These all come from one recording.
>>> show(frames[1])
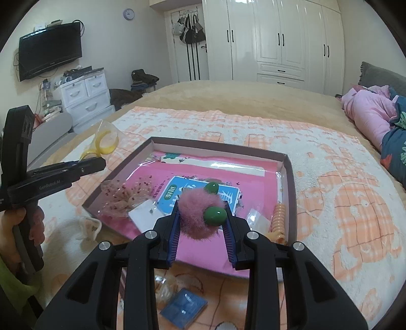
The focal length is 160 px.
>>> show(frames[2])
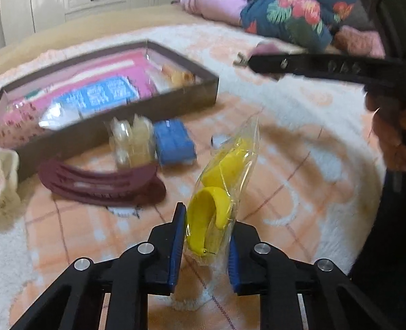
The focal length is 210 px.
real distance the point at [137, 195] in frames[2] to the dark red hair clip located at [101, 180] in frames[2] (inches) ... 1.3
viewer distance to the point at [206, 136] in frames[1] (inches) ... 15.8
